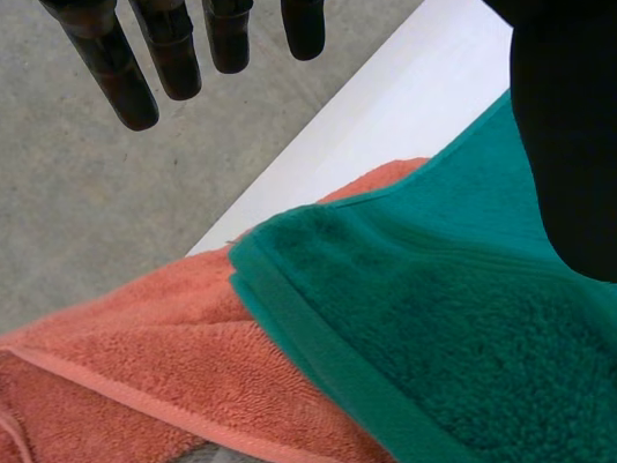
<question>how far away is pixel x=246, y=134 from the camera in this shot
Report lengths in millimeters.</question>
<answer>Maybe 660 millimeters.</answer>
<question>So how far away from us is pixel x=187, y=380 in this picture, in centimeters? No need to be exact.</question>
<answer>Around 19 centimeters.</answer>
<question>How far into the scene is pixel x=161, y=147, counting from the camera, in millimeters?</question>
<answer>The depth is 623 millimeters.</answer>
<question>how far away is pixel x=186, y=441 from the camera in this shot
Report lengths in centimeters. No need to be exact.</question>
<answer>19 centimeters from the camera.</answer>
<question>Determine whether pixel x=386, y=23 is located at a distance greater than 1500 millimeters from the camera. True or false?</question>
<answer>false</answer>
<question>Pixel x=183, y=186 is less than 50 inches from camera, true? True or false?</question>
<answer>true</answer>
